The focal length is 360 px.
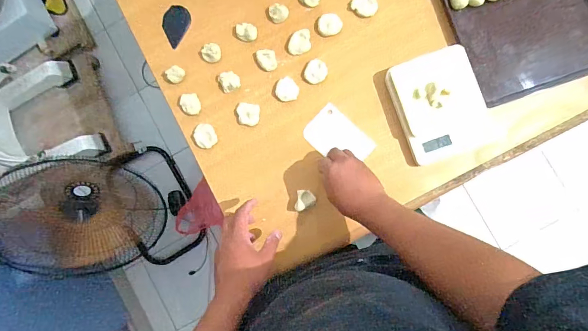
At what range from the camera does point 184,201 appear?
1.415 meters

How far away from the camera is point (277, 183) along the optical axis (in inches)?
25.29

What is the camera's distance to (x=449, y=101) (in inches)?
23.09

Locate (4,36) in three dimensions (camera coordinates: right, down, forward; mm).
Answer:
(-1119, -497, 1397)

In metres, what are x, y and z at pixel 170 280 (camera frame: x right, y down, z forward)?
(-0.488, 0.453, 1.425)

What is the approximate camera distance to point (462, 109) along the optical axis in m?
0.592

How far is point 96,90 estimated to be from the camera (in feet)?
5.056

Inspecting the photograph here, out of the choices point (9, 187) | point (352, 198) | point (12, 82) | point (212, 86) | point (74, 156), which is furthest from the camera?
point (12, 82)

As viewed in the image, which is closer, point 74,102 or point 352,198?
point 352,198

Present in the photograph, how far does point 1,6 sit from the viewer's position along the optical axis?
4.517 ft

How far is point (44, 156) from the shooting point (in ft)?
4.090

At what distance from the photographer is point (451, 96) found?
585mm

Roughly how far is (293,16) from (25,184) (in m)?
1.066

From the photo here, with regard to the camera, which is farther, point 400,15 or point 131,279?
point 131,279

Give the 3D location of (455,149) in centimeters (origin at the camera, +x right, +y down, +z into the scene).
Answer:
(27.1, -2.6, 60.8)

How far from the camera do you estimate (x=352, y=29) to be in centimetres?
64.0

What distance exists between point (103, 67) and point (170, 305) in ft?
3.405

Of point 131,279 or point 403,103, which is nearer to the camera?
point 403,103

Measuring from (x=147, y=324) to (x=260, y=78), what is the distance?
1156mm

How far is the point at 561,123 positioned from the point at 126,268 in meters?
1.369

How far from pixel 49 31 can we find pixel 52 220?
2.915 ft

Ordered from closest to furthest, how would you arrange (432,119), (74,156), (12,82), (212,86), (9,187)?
1. (432,119)
2. (212,86)
3. (9,187)
4. (74,156)
5. (12,82)

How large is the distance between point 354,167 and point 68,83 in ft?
4.758
